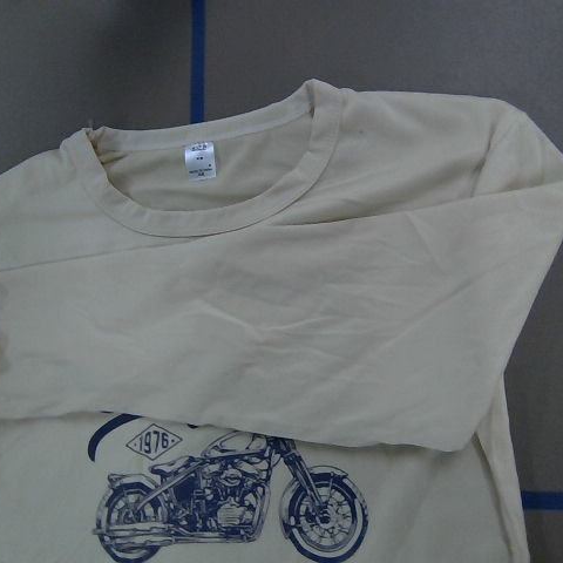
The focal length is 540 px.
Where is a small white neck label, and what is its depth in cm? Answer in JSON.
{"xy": [201, 153], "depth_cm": 37.3}
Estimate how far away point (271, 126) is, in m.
0.367
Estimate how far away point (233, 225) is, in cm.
36.2
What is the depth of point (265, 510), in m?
0.327
